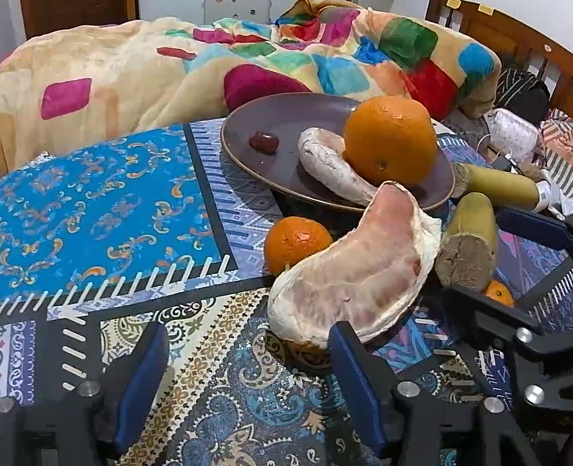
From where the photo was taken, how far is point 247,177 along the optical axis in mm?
227

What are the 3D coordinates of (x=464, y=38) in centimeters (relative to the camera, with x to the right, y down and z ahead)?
(43.9, -46.2, 54.6)

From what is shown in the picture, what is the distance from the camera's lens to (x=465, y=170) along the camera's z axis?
0.752ft

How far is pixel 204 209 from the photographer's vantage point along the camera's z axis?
0.20 meters

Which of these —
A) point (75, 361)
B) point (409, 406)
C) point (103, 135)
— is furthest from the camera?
point (103, 135)

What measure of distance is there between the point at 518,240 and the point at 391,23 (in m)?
0.70

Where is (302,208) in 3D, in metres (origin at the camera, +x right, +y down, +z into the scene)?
(0.011, -0.017, 0.209)

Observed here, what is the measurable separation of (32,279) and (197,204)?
0.12 m

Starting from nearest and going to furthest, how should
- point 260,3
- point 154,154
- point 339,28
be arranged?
1. point 154,154
2. point 339,28
3. point 260,3

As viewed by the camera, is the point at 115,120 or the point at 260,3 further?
the point at 260,3

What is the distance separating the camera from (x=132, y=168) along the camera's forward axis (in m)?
0.22

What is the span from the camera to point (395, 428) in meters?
0.06

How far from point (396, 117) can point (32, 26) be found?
2.78 meters

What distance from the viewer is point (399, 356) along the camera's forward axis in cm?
14.0

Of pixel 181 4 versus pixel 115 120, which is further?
pixel 181 4

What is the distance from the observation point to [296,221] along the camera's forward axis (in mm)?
160

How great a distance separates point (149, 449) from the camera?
0.314ft

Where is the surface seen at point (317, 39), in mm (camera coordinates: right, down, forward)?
(118, -623, 868)

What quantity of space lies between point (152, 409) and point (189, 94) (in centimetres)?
41.7

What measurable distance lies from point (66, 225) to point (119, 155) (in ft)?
0.28

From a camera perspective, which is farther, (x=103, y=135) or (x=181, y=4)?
(x=181, y=4)

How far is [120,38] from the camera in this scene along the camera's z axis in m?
0.61

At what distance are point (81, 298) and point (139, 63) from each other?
0.47 metres
